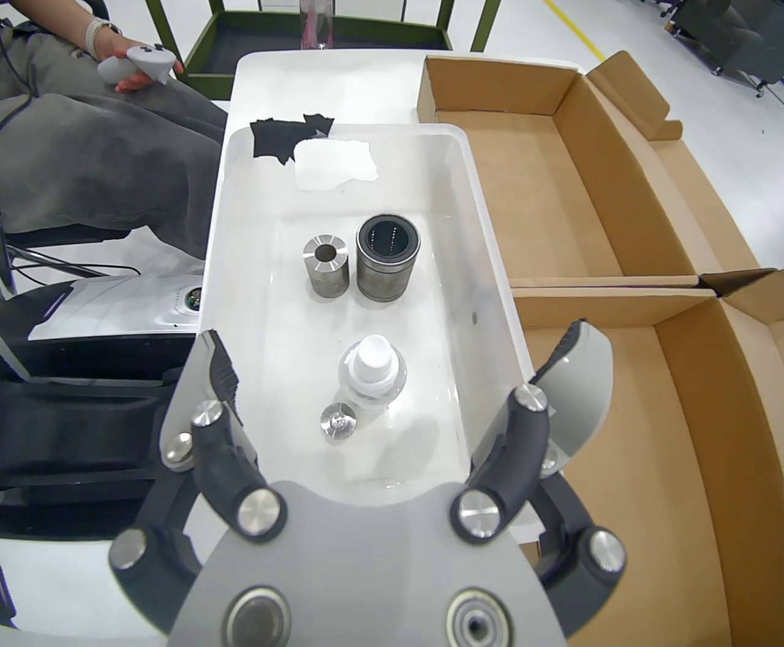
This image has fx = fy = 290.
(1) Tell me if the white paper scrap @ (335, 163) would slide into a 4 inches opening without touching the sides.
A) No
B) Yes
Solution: B
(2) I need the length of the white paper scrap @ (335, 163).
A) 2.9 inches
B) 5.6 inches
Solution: A
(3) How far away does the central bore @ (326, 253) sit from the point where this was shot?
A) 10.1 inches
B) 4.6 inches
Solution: A
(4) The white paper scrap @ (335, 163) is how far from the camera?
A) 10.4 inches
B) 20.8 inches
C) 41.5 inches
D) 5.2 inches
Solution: A
